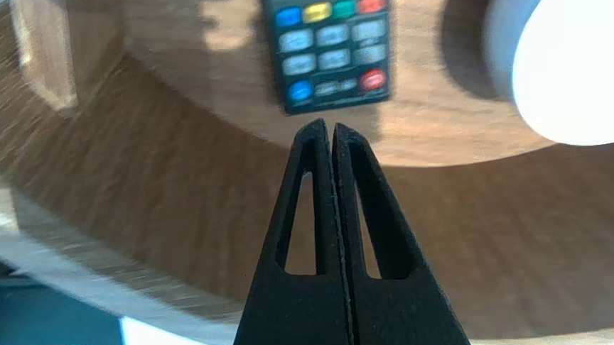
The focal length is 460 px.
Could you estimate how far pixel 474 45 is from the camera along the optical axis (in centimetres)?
20.5

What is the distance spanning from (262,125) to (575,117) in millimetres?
126

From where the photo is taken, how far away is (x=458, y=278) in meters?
0.18

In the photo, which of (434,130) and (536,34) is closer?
(536,34)

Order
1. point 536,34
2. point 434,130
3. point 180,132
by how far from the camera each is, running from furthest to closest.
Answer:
point 434,130 > point 180,132 > point 536,34

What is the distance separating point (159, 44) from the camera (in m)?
0.19

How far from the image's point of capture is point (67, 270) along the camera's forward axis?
11.8 cm

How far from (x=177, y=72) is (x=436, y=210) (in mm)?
131

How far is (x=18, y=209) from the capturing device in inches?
4.26

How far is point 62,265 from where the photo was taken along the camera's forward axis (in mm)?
117

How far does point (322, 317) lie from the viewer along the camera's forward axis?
0.08m

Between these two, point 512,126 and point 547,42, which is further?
point 512,126

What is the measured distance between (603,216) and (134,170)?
0.19 metres

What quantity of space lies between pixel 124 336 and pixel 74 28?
0.20 meters

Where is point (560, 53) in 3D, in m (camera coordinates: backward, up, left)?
(-0.151, 0.039, -0.082)

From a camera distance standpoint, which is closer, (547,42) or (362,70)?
(547,42)

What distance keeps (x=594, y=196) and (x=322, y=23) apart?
14.3 cm

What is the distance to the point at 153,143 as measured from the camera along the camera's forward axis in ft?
0.54

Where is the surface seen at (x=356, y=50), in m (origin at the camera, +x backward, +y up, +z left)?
(-0.184, 0.049, -0.019)

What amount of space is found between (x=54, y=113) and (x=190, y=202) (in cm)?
5.1

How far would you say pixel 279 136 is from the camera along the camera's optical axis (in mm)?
220

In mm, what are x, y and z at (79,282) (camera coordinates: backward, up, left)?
(-120, -29, 60)

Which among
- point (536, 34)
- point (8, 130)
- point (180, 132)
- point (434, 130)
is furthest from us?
point (434, 130)
